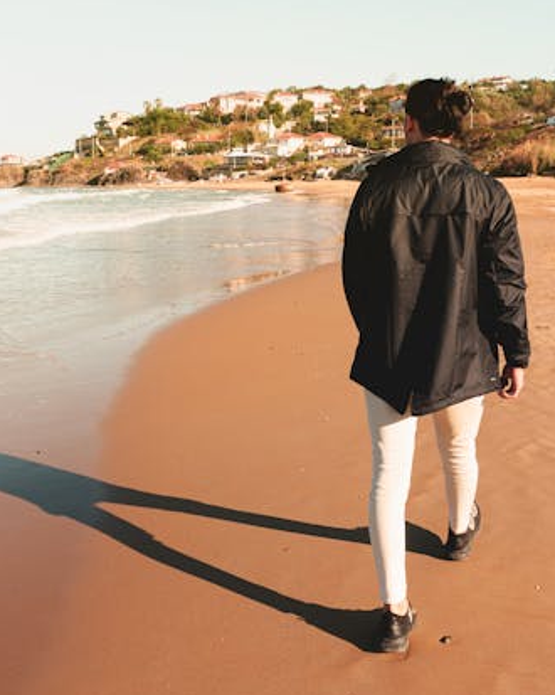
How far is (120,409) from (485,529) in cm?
284

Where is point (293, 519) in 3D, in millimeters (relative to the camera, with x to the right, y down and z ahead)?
(74, 855, 3524)

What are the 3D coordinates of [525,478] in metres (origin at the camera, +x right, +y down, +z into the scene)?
(1.33, 0.70, 3.86)

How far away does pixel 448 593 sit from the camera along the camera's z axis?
2.89 metres

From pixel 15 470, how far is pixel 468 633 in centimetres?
272

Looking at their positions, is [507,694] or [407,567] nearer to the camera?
[507,694]

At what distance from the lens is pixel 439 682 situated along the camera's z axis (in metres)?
2.38

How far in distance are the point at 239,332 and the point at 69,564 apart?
4.65 m

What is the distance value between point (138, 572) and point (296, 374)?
3083 mm

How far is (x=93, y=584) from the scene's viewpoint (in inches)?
117

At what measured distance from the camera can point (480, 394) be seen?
104 inches

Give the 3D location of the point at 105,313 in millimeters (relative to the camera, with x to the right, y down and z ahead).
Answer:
(-2209, -433, 8639)

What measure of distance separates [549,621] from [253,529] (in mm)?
1352

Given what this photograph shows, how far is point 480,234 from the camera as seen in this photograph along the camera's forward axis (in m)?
2.42

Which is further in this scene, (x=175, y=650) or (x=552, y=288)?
(x=552, y=288)

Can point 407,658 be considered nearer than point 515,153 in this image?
Yes

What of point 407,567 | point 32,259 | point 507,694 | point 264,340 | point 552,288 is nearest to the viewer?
point 507,694

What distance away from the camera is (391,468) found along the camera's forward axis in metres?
2.46

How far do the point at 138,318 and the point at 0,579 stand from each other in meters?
5.56

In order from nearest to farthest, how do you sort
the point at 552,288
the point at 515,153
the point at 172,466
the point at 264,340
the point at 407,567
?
the point at 407,567 → the point at 172,466 → the point at 264,340 → the point at 552,288 → the point at 515,153

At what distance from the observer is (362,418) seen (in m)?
4.83

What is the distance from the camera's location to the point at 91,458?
4.33 meters

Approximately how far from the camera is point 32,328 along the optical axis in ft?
25.1
